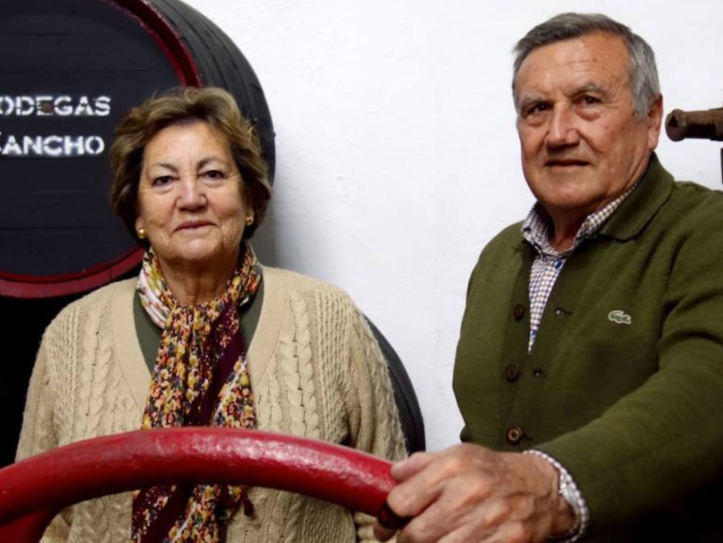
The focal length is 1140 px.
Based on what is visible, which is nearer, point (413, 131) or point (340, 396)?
point (340, 396)

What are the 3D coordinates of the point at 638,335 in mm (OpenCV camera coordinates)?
(337, 77, 1381)

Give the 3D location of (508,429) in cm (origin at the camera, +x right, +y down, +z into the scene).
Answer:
(20, 21, 154)

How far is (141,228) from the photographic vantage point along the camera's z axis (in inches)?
83.1

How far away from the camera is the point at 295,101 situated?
10.1 feet

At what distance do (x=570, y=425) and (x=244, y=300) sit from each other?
2.54 feet

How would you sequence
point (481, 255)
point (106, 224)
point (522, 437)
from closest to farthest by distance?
point (522, 437)
point (481, 255)
point (106, 224)

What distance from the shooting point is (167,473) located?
2.51ft

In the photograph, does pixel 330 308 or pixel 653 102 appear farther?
pixel 330 308

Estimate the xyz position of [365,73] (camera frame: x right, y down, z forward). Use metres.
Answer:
(0.01, -0.53, 3.06)

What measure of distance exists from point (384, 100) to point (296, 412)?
1349 millimetres

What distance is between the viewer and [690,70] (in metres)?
2.91

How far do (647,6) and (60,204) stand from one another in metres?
1.56

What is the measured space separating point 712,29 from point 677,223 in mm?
1657

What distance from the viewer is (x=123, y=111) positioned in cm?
238

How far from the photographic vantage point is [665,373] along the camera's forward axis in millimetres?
1023

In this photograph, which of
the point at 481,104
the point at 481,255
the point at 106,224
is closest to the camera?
the point at 481,255

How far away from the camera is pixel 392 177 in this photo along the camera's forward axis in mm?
3075

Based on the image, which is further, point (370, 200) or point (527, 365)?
point (370, 200)

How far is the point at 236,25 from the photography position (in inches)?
121

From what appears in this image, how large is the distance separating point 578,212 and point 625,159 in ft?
0.32

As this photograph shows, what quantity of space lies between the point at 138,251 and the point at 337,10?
1.07 meters

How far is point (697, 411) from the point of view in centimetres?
98
